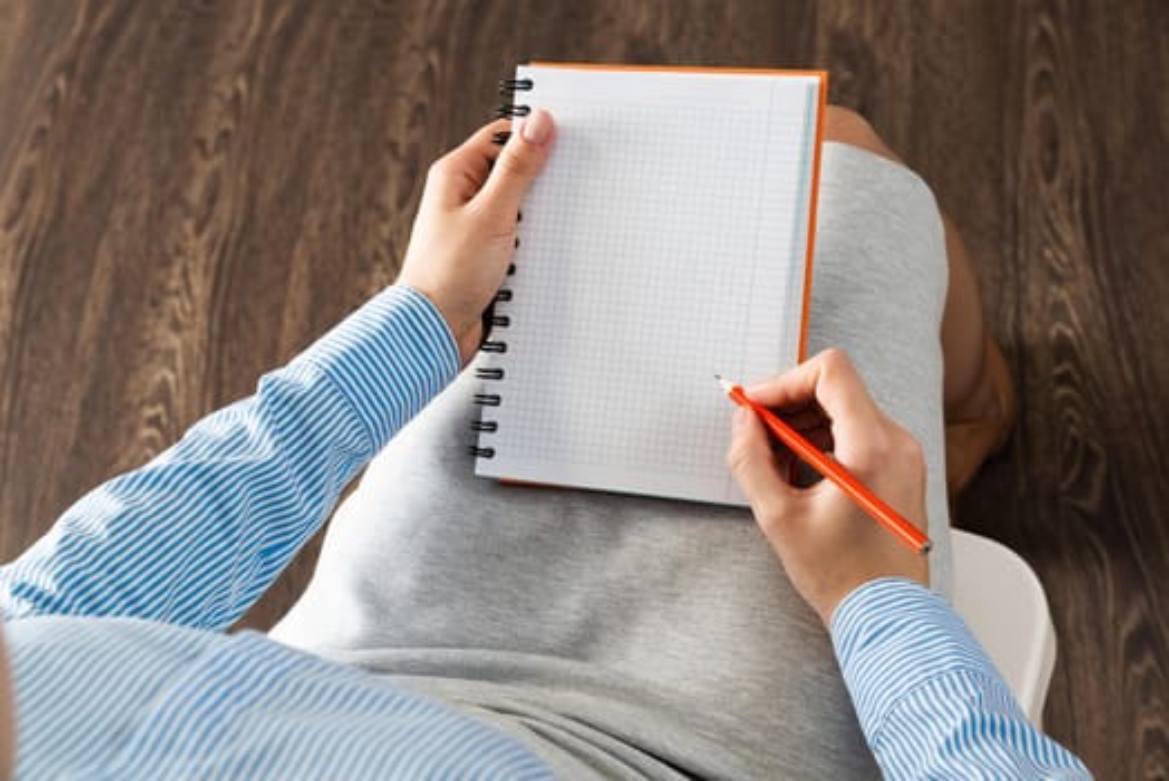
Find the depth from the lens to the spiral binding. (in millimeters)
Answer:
904 millimeters
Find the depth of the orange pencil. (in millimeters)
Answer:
807 millimeters
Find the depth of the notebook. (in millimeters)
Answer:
897 millimeters
